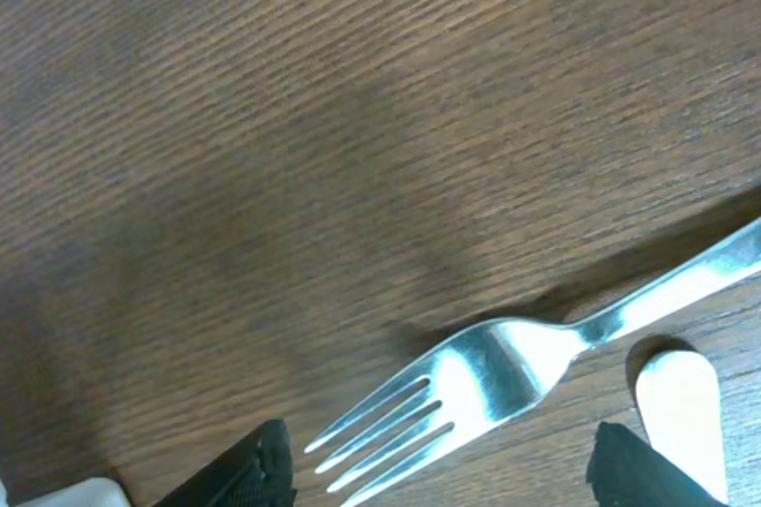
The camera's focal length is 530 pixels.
the fork side-to-side offset:
Right by 1.2 cm
gripper advance to level with the fork:
3.8 cm
